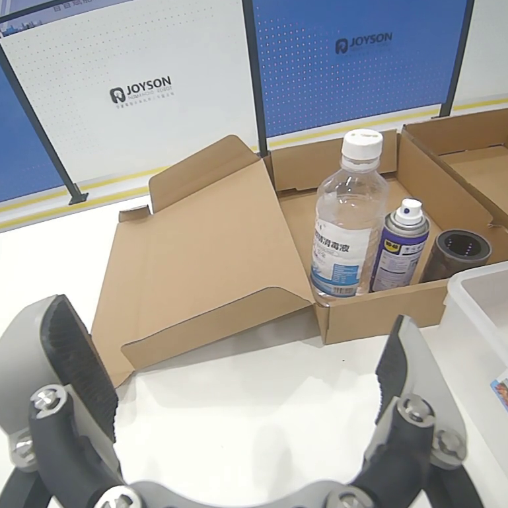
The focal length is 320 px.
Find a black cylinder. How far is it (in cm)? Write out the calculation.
Pixel: (456, 250)
Opposite edges: (427, 261), (485, 240)
Size in pixels = sqrt((485 - 427)^2 + (261 - 240)^2) = 62 px
Actual size ≈ 5.8 cm
Distance = focal length * actual size / size in pixels = 320 * 5.8 / 62 = 29.9 cm
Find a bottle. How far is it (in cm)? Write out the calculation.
Pixel: (351, 199)
Opposite edges: (316, 212), (383, 219)
Size in pixels = sqrt((383 - 316)^2 + (219 - 212)^2) = 67 px
Actual size ≈ 5.9 cm
Distance = focal length * actual size / size in pixels = 320 * 5.9 / 67 = 28.2 cm
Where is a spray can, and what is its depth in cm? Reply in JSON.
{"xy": [407, 226], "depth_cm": 29.4}
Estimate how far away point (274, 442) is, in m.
0.281
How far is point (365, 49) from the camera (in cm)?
200.5
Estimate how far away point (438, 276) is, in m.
0.317
